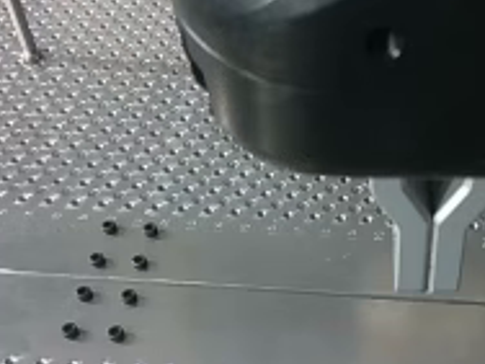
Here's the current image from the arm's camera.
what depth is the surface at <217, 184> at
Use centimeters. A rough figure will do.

62 centimeters

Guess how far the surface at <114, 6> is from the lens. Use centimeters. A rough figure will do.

80 centimeters

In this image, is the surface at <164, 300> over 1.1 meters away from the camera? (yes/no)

No

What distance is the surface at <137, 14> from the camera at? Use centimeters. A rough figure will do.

79 centimeters

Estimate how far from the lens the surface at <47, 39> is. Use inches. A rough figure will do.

30 inches

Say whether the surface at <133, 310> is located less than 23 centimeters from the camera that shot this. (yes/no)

No

